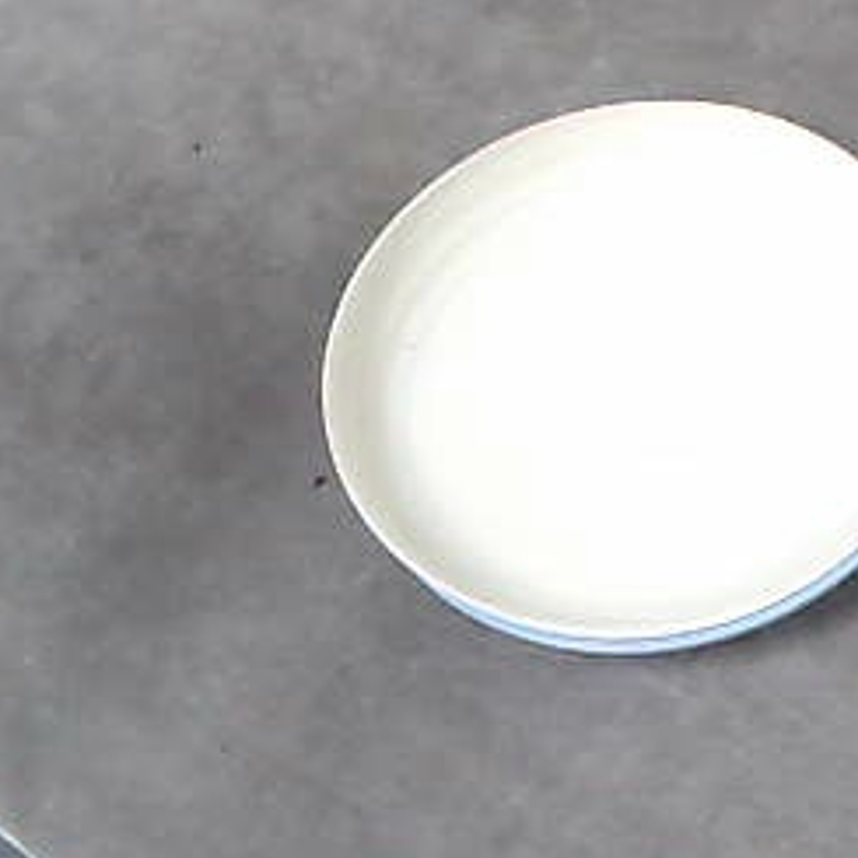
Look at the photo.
The span of the white plate at pixel 642,379 from edge to edge is 19.7 centimeters.
The distance from the camera to the white plate at pixel 642,379 is 51.7 centimeters.
